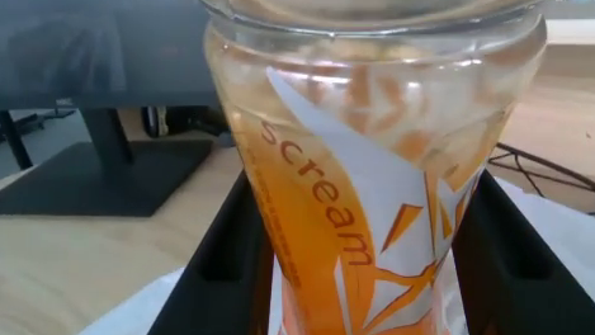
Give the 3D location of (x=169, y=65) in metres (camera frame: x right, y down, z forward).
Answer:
(-0.133, -0.107, 0.449)

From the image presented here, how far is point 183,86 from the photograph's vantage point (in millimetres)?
451

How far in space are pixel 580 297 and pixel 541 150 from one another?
1.389 feet

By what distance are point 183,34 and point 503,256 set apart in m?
0.418

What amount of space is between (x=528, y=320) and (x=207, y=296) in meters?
0.057

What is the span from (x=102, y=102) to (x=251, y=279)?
0.458 meters

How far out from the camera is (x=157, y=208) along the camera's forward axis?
0.466 meters

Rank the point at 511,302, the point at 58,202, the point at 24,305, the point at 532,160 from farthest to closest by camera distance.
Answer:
the point at 58,202, the point at 532,160, the point at 24,305, the point at 511,302

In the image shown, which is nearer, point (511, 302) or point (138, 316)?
point (511, 302)

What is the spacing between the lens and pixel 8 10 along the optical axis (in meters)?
0.481

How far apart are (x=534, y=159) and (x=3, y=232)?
57.0cm

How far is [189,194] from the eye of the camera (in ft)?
1.638

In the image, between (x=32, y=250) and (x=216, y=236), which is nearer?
(x=216, y=236)

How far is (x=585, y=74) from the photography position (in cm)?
37.9

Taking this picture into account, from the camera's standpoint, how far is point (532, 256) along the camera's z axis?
80 millimetres

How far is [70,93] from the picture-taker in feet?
1.598

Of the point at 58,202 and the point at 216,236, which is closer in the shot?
the point at 216,236

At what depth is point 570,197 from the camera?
0.380 m

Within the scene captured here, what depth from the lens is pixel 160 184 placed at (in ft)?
1.658

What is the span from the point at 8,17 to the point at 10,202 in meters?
0.211

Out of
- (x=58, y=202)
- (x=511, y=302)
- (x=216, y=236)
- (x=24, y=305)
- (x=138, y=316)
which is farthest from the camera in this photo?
(x=58, y=202)

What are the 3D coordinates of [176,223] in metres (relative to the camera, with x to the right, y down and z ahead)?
(-0.125, 0.060, 0.447)

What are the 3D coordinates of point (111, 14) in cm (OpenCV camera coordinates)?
(-19.5, -16.1, 45.3)
